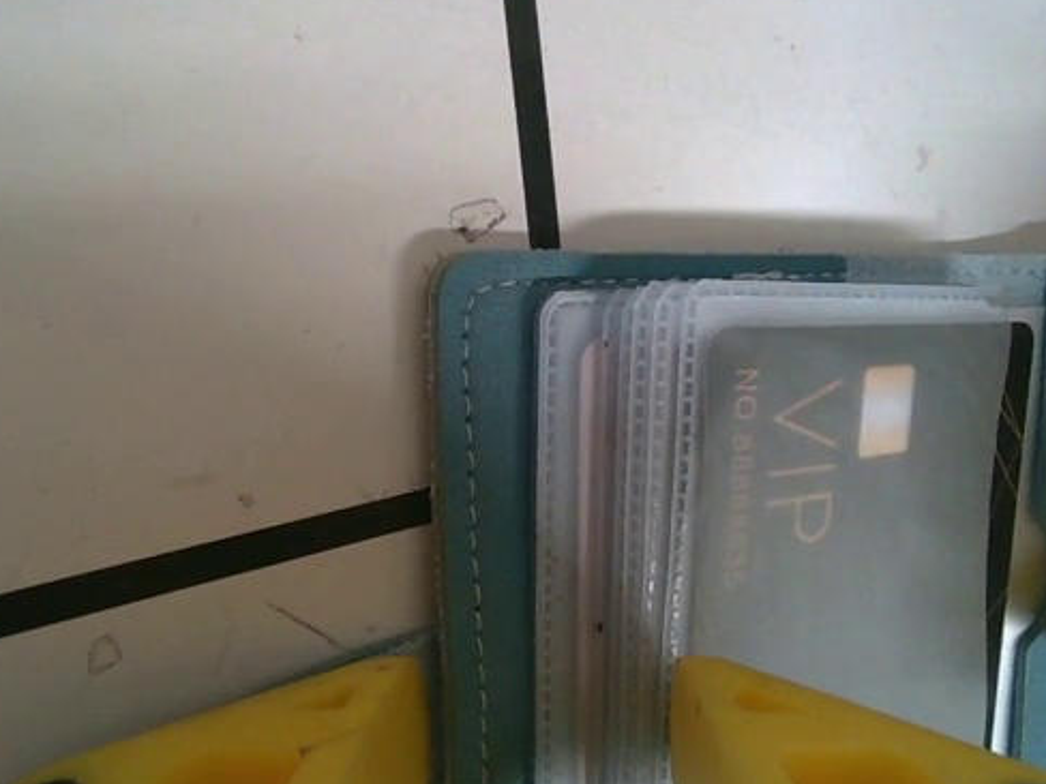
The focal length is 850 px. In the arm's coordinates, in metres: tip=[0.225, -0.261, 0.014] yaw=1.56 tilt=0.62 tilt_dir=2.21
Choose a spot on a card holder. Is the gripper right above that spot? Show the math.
Card holder: pixel (472, 577)
Spot straight below the gripper: (542, 694)
Gap right in the picture ≈ -0.007 m
Gap up in the picture ≈ 0.013 m
Picture right, in the arm's axes = (cos(yaw), sin(yaw)) = (cos(1.56), sin(1.56)) = (0.011, 1.000)
Picture up, in the arm's axes = (-sin(yaw), cos(yaw)) = (-1.000, 0.011)
Move = gap right × picture right + gap up × picture up = -0.007 × (0.011, 1.000) + 0.013 × (-1.000, 0.011) = (-0.013, -0.007) m
New position = tip + move = (0.225, -0.261) + (-0.013, -0.007) = (0.212, -0.268) m
Distance to move = √((-0.013)² + (-0.007)²) = 0.015 m
Lined up (within 0.02 m)? 0.015 < 0.02, so yes
